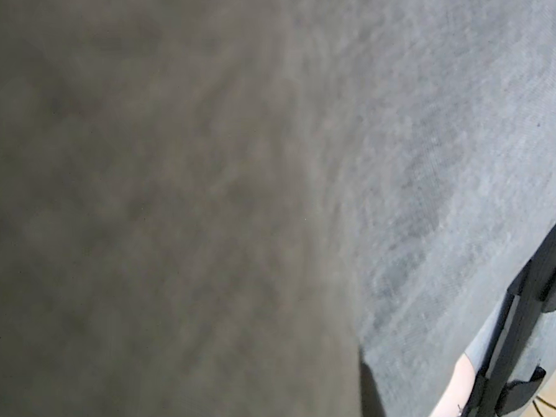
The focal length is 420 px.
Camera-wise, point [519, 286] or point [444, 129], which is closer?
point [444, 129]
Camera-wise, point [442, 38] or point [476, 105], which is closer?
point [442, 38]
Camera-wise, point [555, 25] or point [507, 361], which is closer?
point [555, 25]
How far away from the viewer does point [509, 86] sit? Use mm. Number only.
100
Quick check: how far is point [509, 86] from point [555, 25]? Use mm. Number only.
24
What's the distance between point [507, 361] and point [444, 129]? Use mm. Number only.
389
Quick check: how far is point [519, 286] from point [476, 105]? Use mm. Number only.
326
